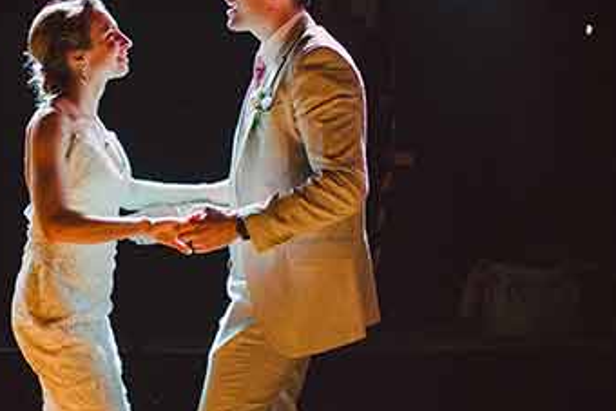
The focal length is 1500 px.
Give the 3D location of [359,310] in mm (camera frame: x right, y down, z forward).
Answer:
(139, 284, 4066)

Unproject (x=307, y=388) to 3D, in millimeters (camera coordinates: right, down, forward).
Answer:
(-4, 809, 6627)

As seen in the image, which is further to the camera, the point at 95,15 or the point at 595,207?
the point at 595,207

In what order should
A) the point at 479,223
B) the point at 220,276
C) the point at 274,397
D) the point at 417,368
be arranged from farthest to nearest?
1. the point at 479,223
2. the point at 220,276
3. the point at 417,368
4. the point at 274,397

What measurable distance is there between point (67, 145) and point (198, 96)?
4.13 meters

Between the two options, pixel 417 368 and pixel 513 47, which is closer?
pixel 417 368

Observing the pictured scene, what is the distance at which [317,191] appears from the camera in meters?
3.82

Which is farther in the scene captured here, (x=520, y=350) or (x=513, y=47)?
(x=513, y=47)

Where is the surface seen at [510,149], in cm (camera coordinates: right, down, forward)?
(127, -35, 964)

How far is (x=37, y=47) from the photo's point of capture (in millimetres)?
4107

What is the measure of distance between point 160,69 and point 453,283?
2171 millimetres

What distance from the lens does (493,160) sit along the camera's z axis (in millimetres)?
9609

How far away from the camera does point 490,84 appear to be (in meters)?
9.43

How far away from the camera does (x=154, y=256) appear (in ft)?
26.3

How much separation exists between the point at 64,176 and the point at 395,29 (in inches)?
198

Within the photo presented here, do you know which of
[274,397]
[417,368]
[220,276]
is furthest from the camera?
[220,276]

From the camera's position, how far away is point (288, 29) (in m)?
4.06

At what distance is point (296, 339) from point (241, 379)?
0.64 feet

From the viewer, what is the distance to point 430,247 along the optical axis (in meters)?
8.81

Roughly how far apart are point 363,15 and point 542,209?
2.07 meters

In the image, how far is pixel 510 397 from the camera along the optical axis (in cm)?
679

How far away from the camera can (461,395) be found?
678 cm

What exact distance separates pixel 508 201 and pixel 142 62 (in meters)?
2.81
